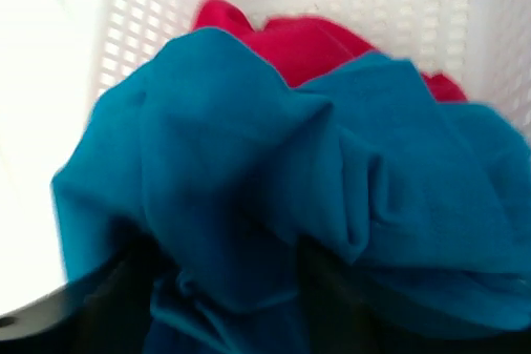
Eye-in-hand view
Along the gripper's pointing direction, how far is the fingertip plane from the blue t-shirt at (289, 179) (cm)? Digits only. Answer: 0.5
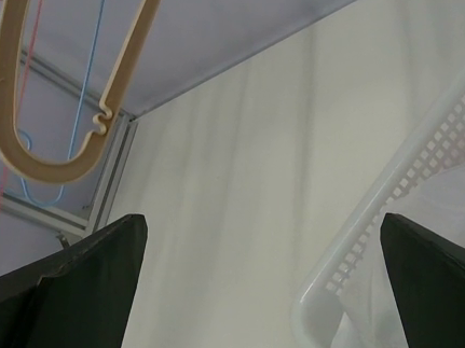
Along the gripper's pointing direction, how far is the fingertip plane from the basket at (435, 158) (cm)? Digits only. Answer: 17.3
